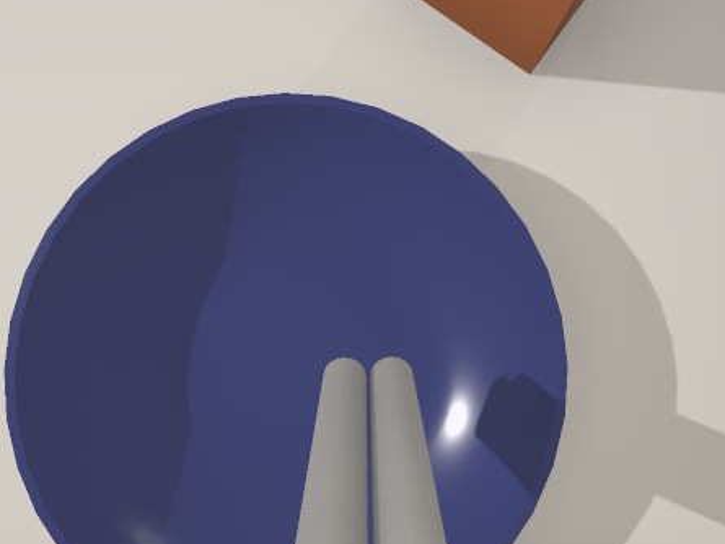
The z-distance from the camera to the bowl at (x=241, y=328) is 18cm.
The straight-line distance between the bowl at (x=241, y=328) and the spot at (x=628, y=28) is 17cm.
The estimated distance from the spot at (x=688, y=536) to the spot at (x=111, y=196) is 22cm.
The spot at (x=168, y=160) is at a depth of 17cm.
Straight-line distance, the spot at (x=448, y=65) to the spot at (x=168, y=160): 10cm.
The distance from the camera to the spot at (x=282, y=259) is 19cm.
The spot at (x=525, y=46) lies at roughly 18cm from the camera.
